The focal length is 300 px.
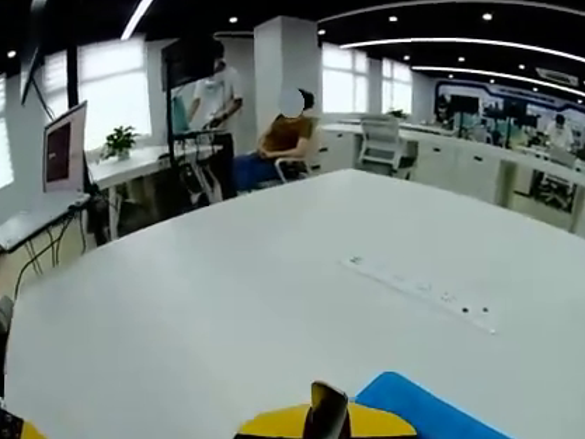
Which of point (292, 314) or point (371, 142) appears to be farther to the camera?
point (371, 142)

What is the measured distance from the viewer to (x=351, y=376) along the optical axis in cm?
26.3

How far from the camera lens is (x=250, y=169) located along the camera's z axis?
2.283 m

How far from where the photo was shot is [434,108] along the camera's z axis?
17.945 ft

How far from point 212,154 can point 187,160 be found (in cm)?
27.3

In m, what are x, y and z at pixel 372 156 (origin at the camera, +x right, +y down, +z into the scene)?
(0.792, -0.654, 2.884)

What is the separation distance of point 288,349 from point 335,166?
10.316 feet

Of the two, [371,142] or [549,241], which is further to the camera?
[371,142]

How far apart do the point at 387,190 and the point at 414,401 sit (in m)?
0.749

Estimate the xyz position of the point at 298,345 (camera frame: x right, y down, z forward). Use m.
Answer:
(0.004, 0.141, 0.312)

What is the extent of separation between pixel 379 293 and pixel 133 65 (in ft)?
15.239

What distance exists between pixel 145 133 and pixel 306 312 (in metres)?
4.396

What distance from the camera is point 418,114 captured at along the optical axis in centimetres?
555.9

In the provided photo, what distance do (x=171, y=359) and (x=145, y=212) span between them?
2.653 metres

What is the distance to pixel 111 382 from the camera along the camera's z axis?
256 millimetres

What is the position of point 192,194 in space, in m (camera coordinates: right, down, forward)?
(-0.824, -0.223, 2.359)

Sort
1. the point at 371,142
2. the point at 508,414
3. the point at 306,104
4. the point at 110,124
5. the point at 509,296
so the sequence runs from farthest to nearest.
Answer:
the point at 110,124
the point at 371,142
the point at 306,104
the point at 509,296
the point at 508,414

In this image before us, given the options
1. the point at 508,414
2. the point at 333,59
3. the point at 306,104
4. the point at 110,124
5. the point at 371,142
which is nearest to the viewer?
the point at 508,414

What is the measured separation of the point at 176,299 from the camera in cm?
40.7

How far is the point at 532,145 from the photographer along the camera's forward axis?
3429 mm

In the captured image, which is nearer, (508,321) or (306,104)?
(508,321)

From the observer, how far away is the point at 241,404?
23.9cm

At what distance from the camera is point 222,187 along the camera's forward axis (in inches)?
97.22
